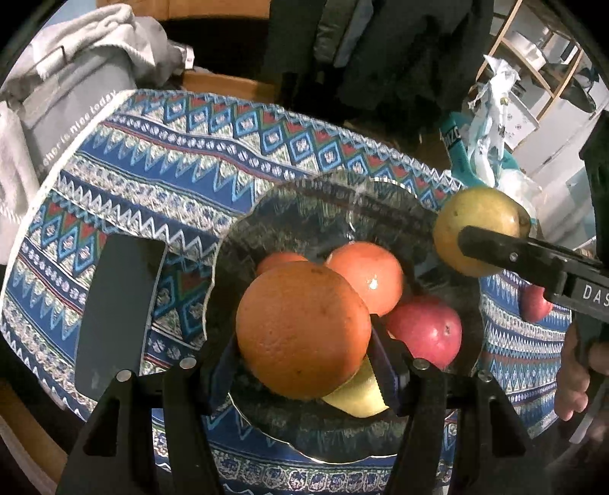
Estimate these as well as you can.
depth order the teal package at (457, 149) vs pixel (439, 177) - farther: The teal package at (457, 149)
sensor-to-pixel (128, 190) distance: 19.0 cm
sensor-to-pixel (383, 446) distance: 15.2 cm
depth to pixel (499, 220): 10.5 cm
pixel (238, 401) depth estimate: 12.1 cm
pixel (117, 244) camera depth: 17.3 cm
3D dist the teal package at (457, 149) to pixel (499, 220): 43.2 cm
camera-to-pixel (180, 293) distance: 18.2 cm
